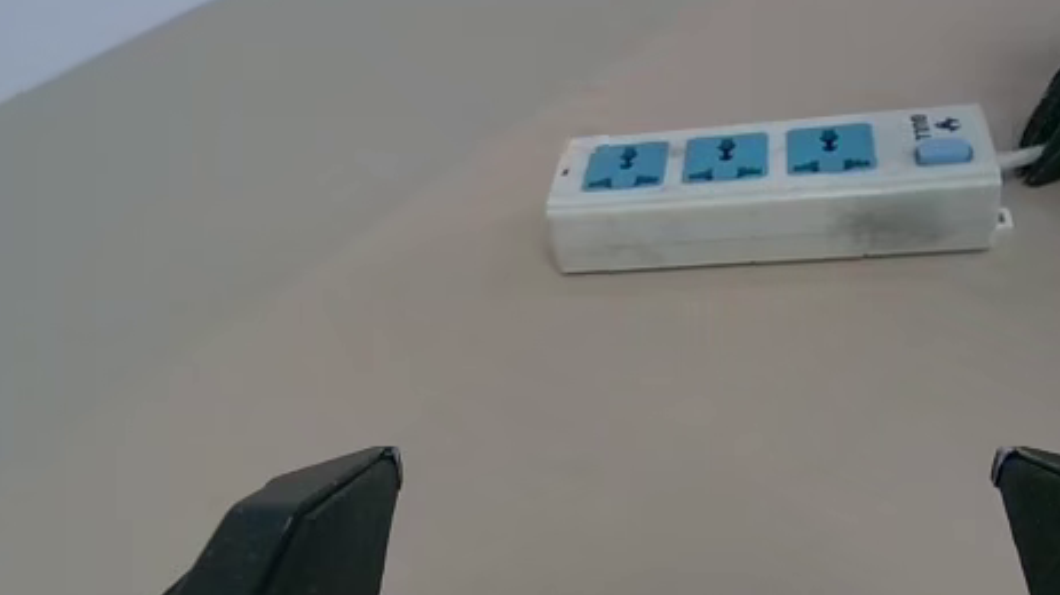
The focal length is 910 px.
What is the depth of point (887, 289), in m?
0.342
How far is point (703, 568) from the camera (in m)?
0.272
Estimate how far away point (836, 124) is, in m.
0.361
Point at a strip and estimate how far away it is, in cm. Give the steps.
Location: (779, 197)
Opposite edges: (545, 205), (1002, 175)
Size in the image = sqrt((1002 - 545)^2 + (205 - 175)^2) = 458 px
Physical size: about 17.0 cm
Distance from the camera = focal length * physical size / size in the image = 910 * 17.0 / 458 = 33.8 cm
